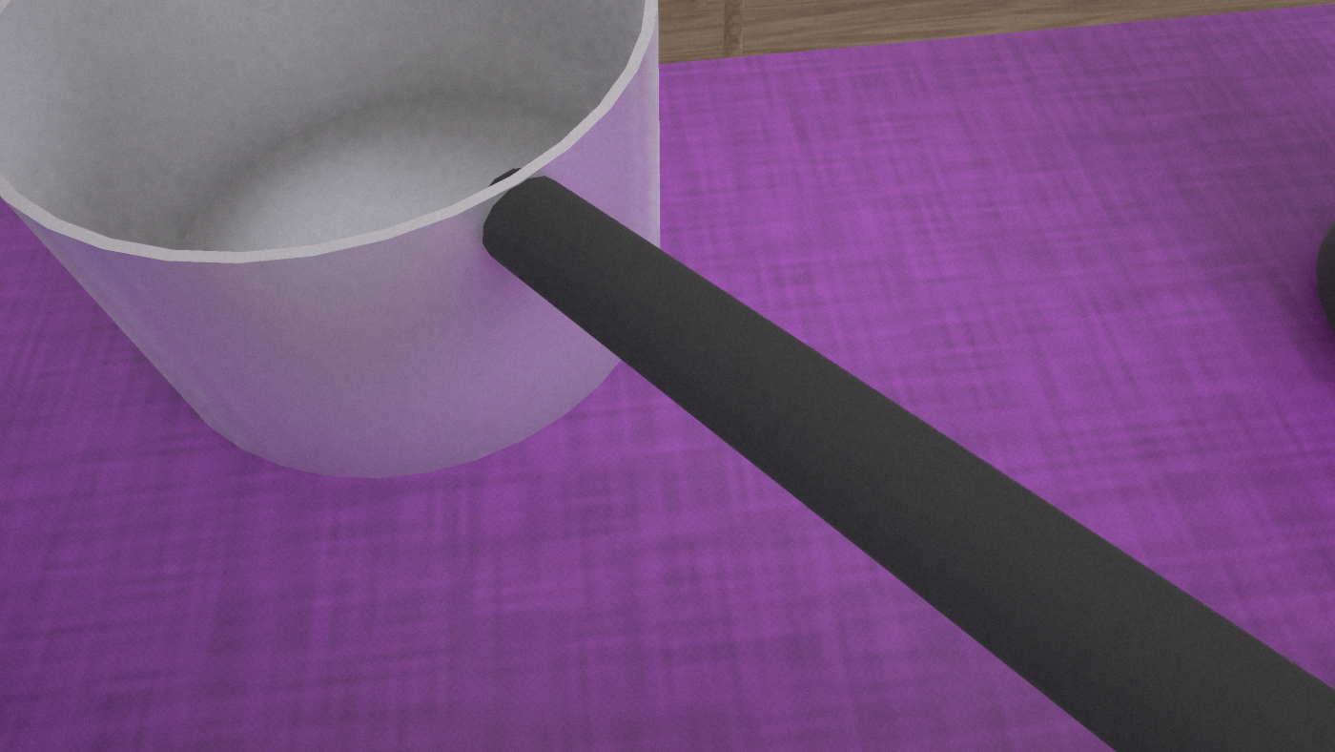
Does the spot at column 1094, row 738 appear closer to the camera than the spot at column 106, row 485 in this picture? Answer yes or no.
yes
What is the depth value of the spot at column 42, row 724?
22.9 cm
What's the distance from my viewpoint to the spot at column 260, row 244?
31.2 cm
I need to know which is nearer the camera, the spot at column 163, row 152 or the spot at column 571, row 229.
the spot at column 571, row 229
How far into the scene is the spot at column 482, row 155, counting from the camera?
33.4 cm
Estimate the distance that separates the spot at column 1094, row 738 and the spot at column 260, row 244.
28.6 cm
